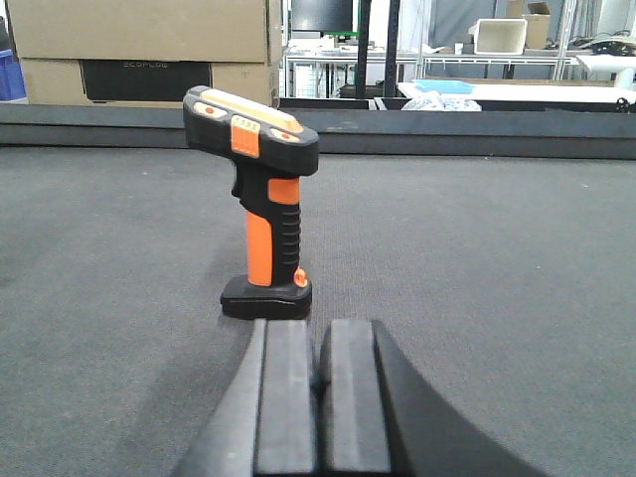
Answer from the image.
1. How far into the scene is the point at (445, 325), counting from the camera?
41.7 cm
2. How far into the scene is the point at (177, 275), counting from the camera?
49.3 cm
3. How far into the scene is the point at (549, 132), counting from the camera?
93.4 cm
